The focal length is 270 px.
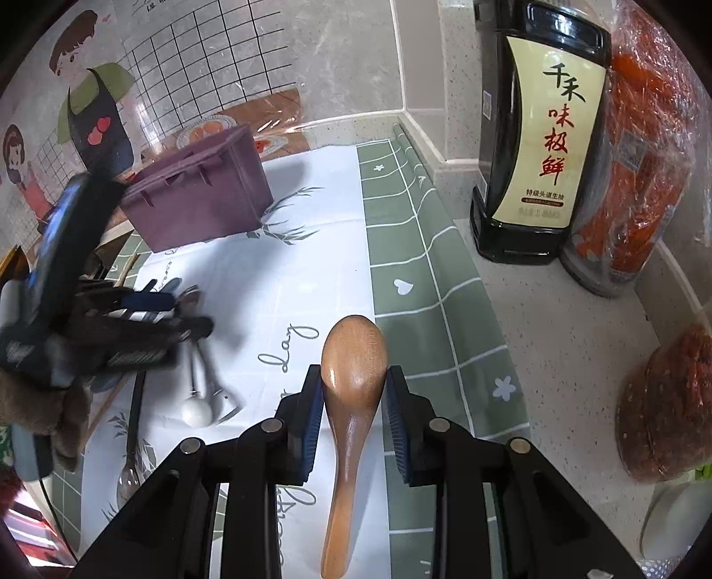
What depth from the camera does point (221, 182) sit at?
0.227m

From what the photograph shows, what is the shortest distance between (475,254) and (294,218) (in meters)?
0.184

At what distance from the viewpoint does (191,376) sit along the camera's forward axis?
0.602ft

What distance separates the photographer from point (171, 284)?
25.3cm

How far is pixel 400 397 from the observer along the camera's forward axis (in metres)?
0.095

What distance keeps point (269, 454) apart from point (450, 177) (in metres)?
0.239

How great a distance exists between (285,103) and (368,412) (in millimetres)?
410

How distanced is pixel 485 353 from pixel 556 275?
0.119 meters

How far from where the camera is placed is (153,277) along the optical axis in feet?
0.880

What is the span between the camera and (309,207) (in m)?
0.286

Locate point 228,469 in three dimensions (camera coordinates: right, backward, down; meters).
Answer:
(-0.036, -0.061, 0.047)

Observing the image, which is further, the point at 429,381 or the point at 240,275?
the point at 240,275

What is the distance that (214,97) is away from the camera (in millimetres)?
285

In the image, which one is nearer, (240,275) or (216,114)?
(240,275)

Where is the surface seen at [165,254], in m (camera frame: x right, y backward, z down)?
(-0.246, -0.291, -0.063)

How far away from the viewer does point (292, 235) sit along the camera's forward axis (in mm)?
258

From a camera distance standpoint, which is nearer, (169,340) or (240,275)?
(169,340)

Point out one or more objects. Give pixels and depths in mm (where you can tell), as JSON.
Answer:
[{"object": "speckled counter", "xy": [556, 334], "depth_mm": 160}, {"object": "white-ended utensil", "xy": [198, 412], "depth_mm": 164}, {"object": "dark soy sauce bottle", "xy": [534, 134], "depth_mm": 114}, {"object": "cartoon poster", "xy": [89, 103]}, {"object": "purple bin", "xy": [200, 196], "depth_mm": 237}, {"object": "brown wooden spoon", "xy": [354, 356], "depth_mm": 111}]
